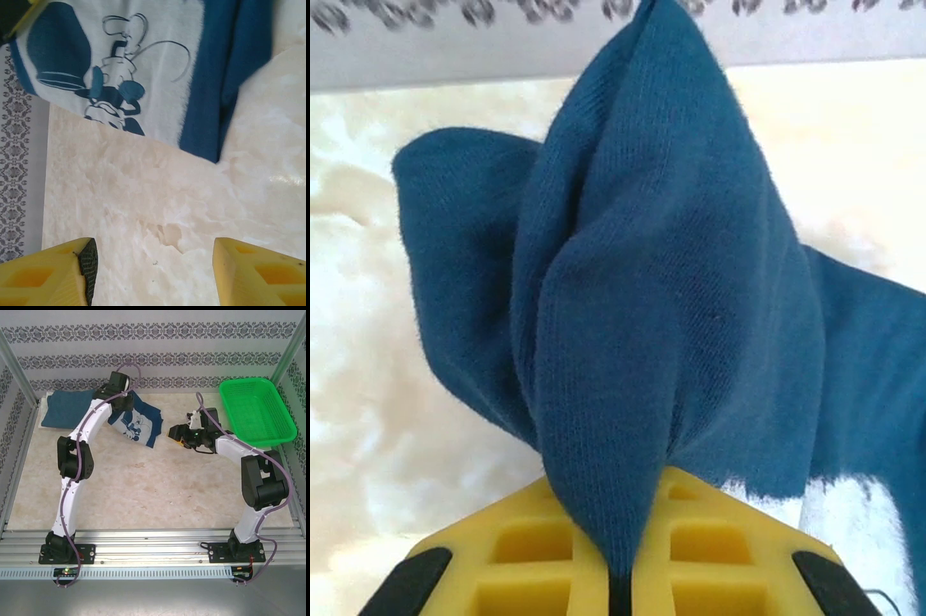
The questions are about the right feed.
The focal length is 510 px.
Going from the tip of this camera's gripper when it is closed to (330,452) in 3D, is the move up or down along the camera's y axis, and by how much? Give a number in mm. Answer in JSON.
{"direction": "down", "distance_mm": 24}

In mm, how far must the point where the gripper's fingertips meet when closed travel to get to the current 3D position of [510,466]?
128

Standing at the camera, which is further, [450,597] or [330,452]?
[330,452]

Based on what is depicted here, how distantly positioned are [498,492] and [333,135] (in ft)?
0.597

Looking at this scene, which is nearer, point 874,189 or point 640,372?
point 640,372

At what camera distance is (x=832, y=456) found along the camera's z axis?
0.682 feet

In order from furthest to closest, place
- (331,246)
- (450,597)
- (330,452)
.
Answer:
(331,246)
(330,452)
(450,597)

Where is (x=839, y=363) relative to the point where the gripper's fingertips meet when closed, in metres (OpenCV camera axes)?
(0.093, -0.011, 0.119)

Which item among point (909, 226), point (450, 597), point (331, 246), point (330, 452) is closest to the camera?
point (450, 597)

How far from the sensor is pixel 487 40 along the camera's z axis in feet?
0.746

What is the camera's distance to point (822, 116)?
0.265 metres

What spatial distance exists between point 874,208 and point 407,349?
0.234 meters

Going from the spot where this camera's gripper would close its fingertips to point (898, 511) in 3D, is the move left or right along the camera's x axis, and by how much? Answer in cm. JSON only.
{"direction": "right", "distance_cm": 11.8}

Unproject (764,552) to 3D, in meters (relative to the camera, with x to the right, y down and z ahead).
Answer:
(0.019, 0.031, 0.063)

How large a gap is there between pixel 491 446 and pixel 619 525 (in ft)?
0.513

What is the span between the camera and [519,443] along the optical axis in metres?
0.212

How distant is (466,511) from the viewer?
204 mm

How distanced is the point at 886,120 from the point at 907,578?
8.73 inches

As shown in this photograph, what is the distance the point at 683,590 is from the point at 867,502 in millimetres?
187

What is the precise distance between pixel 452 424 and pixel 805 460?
14.3 centimetres

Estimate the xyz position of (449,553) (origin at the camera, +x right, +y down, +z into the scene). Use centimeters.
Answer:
(-2.1, 3.1, 6.3)

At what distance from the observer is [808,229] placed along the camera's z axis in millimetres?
249

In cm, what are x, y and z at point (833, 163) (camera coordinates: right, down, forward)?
(11.0, -7.4, 25.9)

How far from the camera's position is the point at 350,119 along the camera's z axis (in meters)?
0.239

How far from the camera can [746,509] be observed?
0.075 metres

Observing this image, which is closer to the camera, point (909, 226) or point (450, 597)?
point (450, 597)

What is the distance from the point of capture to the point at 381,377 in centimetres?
21.3
